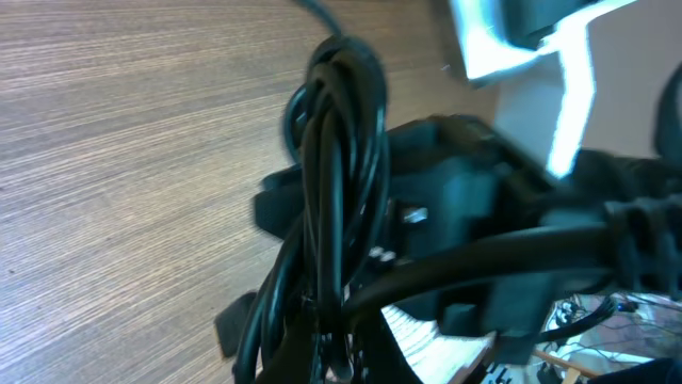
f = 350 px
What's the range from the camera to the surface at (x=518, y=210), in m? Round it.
Approx. 0.10 m.

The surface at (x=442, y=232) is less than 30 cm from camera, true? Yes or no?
Yes.

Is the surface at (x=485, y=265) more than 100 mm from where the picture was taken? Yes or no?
No.

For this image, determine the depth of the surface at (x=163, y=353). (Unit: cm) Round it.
Approx. 32 cm.

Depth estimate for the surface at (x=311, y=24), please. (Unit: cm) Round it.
Approx. 48 cm.

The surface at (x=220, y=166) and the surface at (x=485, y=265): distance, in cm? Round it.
Approx. 35 cm.

